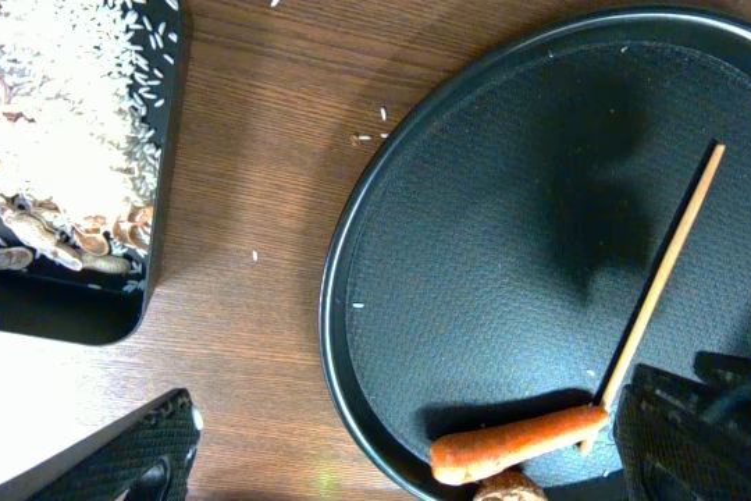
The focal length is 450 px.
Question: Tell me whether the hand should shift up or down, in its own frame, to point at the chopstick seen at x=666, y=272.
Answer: Move down.

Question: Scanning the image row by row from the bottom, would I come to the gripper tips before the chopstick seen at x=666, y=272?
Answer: Yes.

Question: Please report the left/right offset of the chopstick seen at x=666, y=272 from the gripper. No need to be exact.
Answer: From here, 0.17 m right.

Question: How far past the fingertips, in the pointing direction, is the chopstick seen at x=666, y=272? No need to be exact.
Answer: Still 0.20 m.

